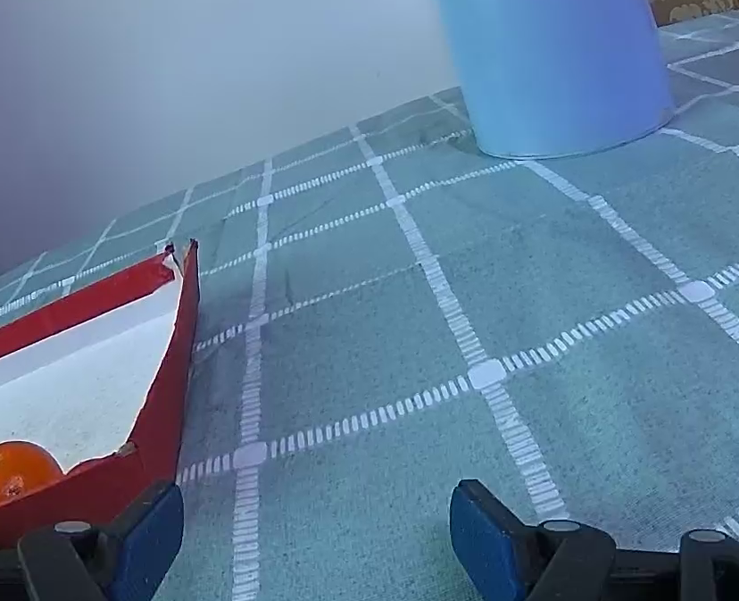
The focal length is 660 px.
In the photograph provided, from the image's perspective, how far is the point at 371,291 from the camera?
0.32m

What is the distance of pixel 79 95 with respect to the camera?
1139 mm

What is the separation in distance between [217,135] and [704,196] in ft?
3.25

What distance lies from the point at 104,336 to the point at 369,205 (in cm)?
18.6

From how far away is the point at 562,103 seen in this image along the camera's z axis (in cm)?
39.2

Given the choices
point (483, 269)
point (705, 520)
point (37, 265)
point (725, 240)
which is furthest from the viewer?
point (37, 265)

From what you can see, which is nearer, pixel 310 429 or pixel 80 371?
pixel 310 429

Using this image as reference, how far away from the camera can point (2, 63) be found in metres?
1.12

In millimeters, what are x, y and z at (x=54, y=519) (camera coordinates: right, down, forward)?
(-104, 73, 197)

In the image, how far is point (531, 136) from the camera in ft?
1.35

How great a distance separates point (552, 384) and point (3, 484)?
0.20m

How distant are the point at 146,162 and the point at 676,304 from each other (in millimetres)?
1129

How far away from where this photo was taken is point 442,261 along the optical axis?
0.33 meters

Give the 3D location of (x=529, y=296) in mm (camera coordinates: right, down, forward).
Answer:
(66, -2, 270)

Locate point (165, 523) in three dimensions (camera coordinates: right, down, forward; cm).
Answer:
(-3.7, 4.1, 11.5)

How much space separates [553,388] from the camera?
214 millimetres

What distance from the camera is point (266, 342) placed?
1.020ft

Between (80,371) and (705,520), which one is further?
(80,371)

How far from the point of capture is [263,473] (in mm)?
225

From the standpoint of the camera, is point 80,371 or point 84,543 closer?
point 84,543

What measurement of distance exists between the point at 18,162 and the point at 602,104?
1.21m

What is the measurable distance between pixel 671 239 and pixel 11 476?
28.7cm

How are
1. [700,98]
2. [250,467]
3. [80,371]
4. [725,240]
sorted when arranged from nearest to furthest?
[250,467] < [725,240] < [80,371] < [700,98]
